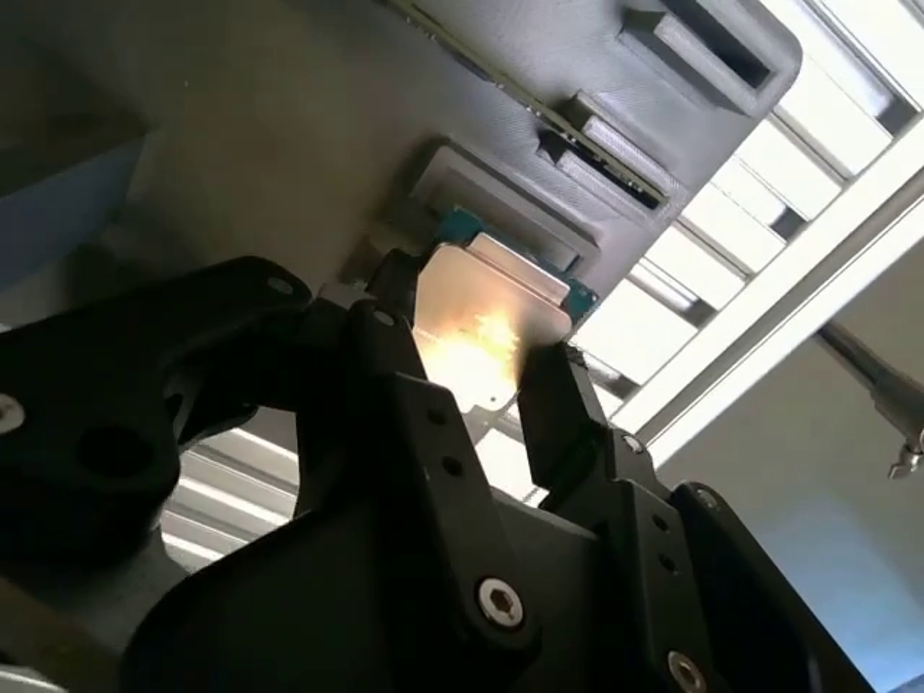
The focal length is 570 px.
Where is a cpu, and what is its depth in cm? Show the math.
Pixel: (485, 311)
Endpoints: (422, 269), (522, 354)
Apparent size = sqrt((522 - 422)^2 + (354 - 269)^2) = 131 px
Actual size: about 3.4 cm
Depth = focal length * actual size / apparent size = 570 * 3.4 / 131 = 14.8 cm
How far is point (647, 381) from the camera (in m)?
0.22
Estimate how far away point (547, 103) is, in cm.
15.9
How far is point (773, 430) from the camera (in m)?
1.30
